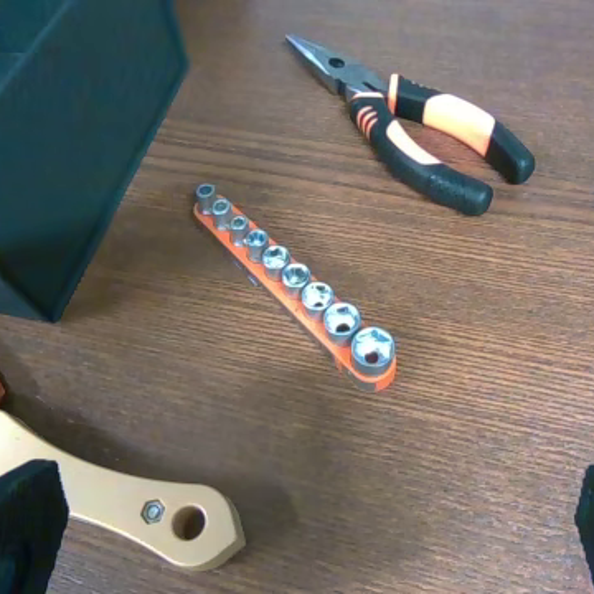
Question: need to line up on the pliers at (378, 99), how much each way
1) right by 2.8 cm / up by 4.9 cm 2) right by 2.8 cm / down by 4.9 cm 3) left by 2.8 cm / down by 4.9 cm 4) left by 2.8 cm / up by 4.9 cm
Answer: 1)

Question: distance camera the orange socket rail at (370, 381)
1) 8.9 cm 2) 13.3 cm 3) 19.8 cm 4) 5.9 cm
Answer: 3)

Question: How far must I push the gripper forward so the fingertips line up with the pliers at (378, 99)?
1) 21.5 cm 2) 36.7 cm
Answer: 1)

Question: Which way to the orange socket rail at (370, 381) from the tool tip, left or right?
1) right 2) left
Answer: 1)

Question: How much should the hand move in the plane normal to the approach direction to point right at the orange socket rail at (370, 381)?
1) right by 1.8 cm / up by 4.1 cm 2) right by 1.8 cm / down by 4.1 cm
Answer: 2)

